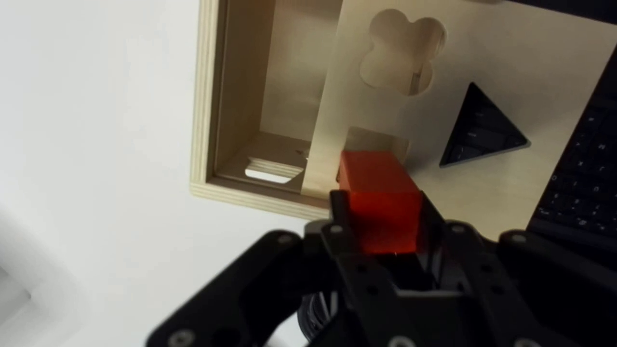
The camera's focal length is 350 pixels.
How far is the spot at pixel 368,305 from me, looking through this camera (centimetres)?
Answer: 8.3 cm
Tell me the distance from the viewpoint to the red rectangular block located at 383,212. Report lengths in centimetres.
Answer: 15.0 cm
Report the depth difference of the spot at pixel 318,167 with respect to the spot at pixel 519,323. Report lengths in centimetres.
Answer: 13.7 cm
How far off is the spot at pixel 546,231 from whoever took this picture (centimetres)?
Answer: 32.9 cm
